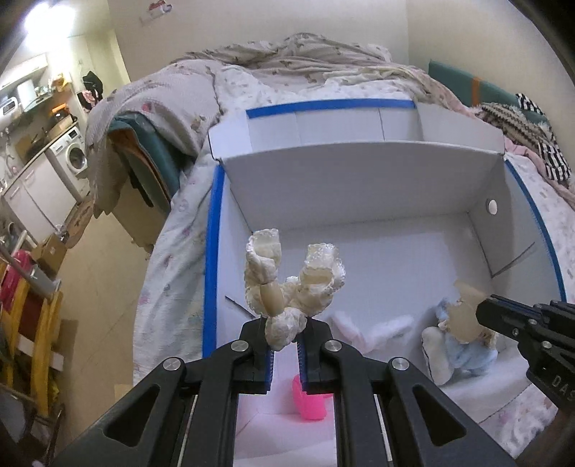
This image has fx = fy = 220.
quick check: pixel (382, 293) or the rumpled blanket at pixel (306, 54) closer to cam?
pixel (382, 293)
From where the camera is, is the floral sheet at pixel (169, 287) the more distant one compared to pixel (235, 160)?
Yep.
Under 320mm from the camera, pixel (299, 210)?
Yep.
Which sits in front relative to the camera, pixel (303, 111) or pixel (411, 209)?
pixel (411, 209)
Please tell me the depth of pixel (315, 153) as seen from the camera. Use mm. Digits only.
176
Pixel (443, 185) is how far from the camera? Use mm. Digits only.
208
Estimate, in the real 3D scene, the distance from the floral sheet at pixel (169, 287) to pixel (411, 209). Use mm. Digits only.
333
